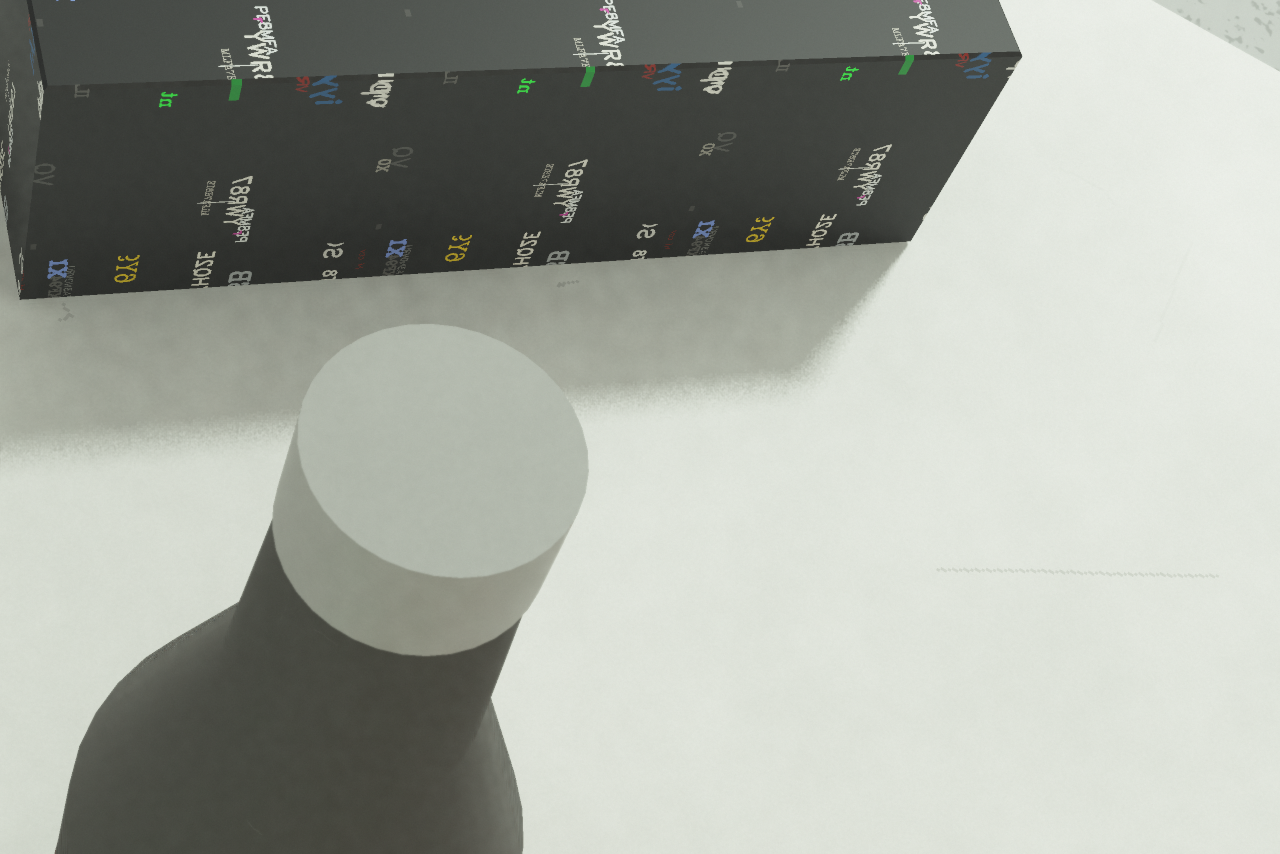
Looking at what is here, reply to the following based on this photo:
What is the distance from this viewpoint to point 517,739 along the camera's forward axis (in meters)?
0.499

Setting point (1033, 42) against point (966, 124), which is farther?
point (1033, 42)

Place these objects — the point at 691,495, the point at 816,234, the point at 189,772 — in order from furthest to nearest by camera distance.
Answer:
the point at 816,234 → the point at 691,495 → the point at 189,772

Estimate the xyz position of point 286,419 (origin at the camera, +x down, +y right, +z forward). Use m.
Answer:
(-0.002, -0.074, 0.524)

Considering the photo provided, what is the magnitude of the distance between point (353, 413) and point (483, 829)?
3.05 inches

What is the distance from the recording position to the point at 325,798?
287 mm

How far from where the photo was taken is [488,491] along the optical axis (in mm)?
252

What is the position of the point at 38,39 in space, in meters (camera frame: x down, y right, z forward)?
(-0.073, -0.113, 0.471)

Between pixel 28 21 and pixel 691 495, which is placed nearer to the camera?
pixel 28 21

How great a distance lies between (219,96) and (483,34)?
0.182 ft

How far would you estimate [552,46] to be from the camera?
505mm

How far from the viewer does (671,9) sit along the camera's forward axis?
51.9cm

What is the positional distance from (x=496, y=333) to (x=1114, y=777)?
0.163m

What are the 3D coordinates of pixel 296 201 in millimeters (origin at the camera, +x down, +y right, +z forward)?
(-46, -71, 517)

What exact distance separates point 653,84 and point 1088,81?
171mm

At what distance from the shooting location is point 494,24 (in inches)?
19.82

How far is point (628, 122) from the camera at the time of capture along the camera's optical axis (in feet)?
1.717

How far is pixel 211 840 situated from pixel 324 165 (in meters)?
0.235

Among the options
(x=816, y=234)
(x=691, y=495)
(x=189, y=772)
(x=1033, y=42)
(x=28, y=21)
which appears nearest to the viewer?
(x=189, y=772)

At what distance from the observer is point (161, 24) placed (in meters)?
0.481

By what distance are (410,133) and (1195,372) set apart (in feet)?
0.678

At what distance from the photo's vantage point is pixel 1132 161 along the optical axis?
631mm
